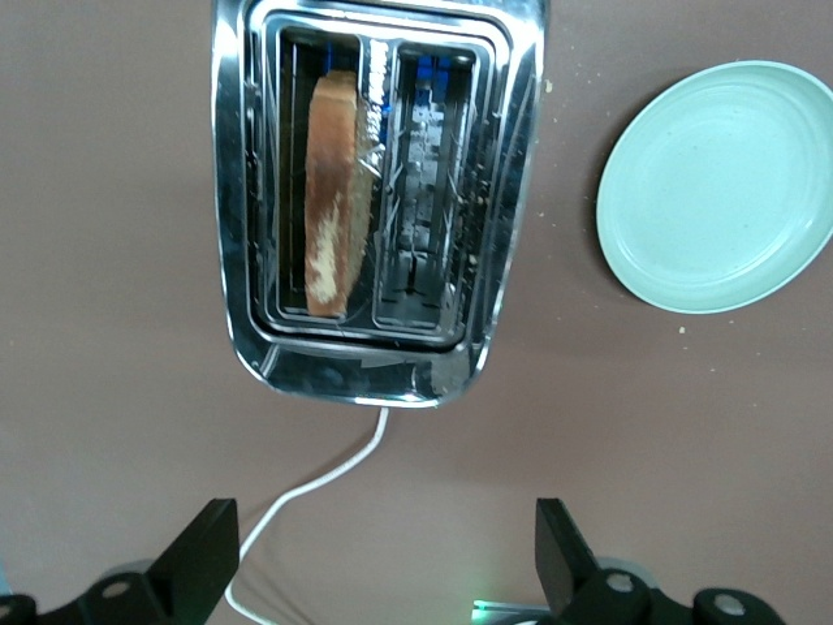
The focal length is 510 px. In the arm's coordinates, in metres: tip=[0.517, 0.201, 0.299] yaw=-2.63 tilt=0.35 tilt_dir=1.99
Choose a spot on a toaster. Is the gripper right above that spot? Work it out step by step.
Toaster: pixel (378, 194)
Spot straight below the gripper: (408, 334)
Offset right in the picture ≈ -0.014 m
Offset up in the picture ≈ 0.075 m
Picture right, in the arm's axes = (cos(yaw), sin(yaw)) = (cos(-2.63), sin(-2.63)) = (-0.872, -0.490)
Picture up, in the arm's axes = (-sin(yaw), cos(yaw)) = (0.490, -0.872)
Move = offset right · picture right + offset up · picture up = -0.014 · (-0.872, -0.490) + 0.075 · (0.490, -0.872) = (0.049, -0.059) m
Goal = tip + move = (0.517, 0.201) + (0.049, -0.059) = (0.566, 0.142) m
Distance to move = √(0.049² + (-0.059)²) = 0.077 m
Lined up (within 0.02 m)? 0.077 ≥ 0.02, so no
